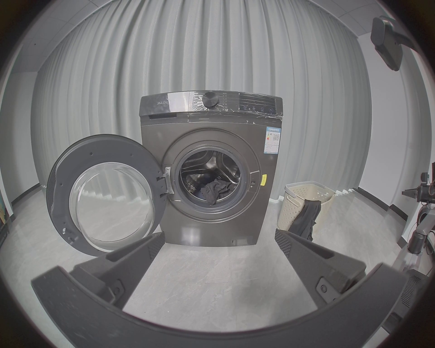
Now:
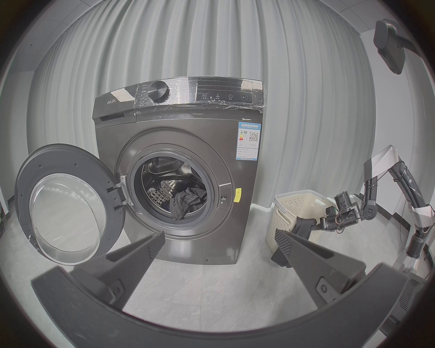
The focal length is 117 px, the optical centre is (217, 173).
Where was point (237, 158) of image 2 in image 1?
[264, 152]
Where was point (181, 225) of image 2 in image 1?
[215, 208]
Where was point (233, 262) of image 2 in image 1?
[254, 242]
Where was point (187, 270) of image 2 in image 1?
[215, 253]
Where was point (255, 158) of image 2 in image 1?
[276, 152]
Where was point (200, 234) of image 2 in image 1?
[231, 215]
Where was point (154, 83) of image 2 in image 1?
[206, 93]
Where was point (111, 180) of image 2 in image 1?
[160, 170]
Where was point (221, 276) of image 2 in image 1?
[245, 255]
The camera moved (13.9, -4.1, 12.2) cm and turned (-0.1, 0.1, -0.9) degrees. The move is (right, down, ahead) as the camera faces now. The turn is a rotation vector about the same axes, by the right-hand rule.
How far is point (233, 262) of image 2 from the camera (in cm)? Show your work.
Same point in image 1: (254, 242)
Lens distortion: too large to triangulate
Depth ≈ 54.5 cm
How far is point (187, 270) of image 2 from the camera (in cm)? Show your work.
Same point in image 1: (215, 253)
Lens distortion: too large to triangulate
Depth ≈ 51.8 cm
